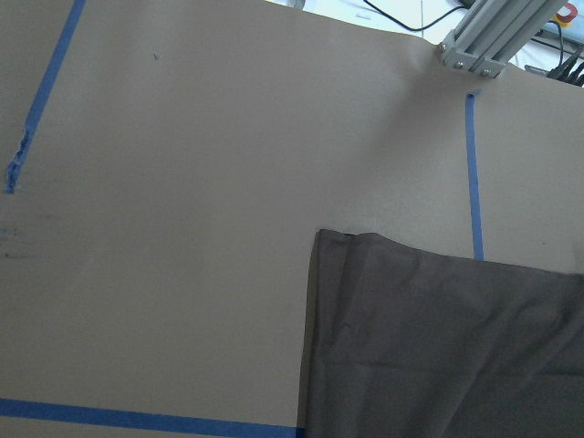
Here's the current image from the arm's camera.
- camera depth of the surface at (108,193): 13 in.
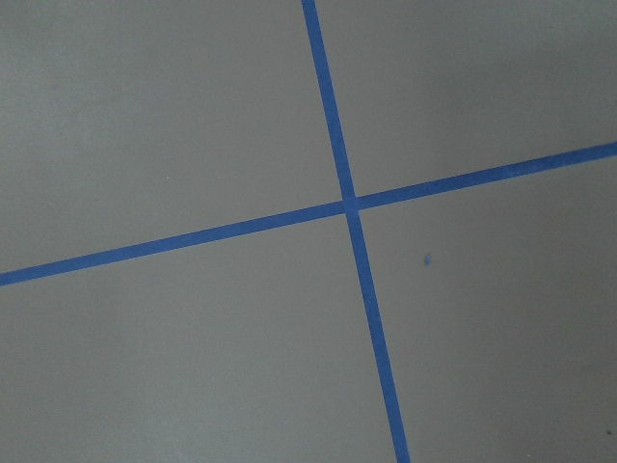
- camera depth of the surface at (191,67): 14 in.
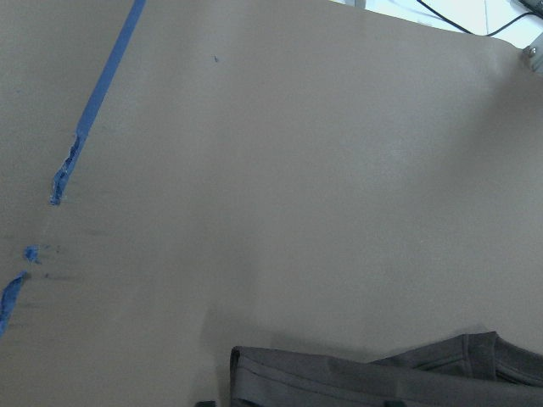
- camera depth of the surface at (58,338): 9 in.
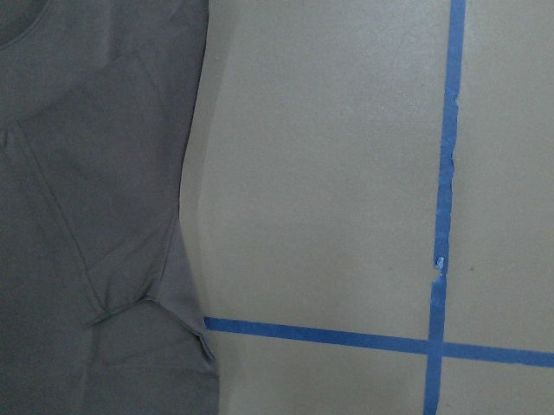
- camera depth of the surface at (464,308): 11 in.
